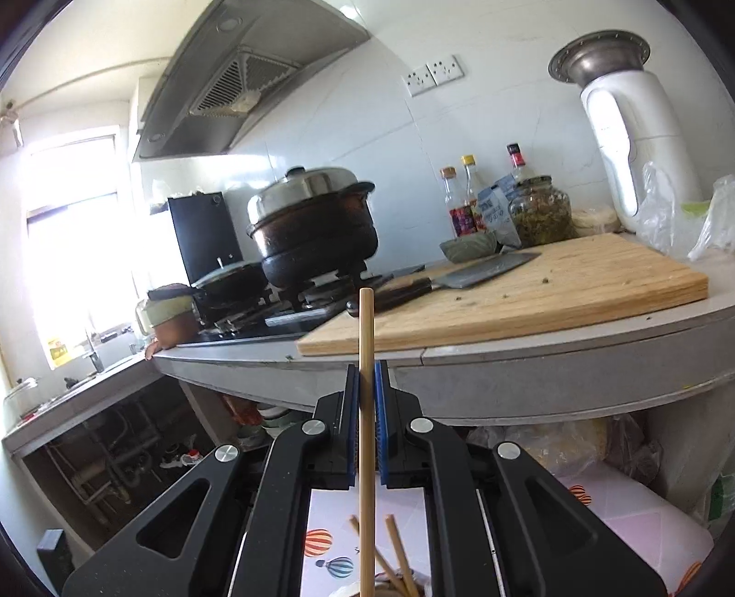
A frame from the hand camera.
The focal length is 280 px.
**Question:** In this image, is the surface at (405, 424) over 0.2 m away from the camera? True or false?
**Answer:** False.

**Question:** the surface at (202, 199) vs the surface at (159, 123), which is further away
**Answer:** The surface at (202, 199).

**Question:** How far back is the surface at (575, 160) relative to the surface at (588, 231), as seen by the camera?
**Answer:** 0.087 m.

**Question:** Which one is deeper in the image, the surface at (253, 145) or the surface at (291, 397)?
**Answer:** The surface at (253, 145).

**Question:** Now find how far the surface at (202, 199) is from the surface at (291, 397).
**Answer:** 1.160 m.

